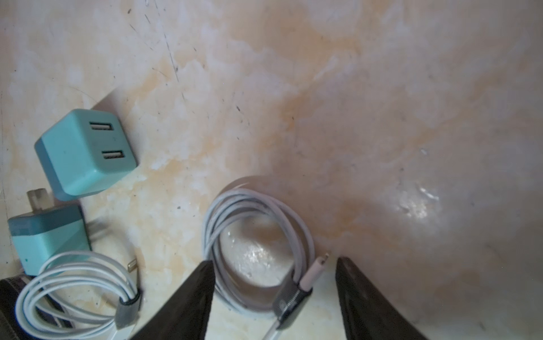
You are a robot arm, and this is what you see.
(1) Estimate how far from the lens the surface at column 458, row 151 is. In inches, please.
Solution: 3.1 in
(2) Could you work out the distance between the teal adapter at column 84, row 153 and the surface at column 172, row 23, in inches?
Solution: 3.5 in
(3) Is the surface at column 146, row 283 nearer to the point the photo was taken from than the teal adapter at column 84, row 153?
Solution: no
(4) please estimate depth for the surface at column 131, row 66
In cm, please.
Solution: 12.7 cm
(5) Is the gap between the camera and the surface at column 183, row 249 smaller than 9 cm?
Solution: no
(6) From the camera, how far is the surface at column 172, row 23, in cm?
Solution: 11.3 cm
